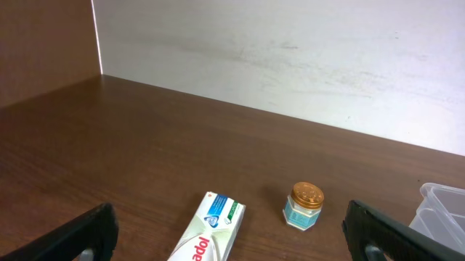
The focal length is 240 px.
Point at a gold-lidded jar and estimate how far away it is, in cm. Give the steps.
Pixel: (306, 198)
Opposite edges: (295, 226), (312, 184)
Size in the image = √((312 − 295)² + (226 − 184)²) = 45 px
Actual size ≈ 5.9 cm
Depth = focal length × actual size ÷ size in the image = 240 × 5.9 ÷ 45 = 31.5 cm
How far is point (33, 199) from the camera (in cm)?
28.7
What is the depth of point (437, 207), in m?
0.23
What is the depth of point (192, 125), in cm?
50.7
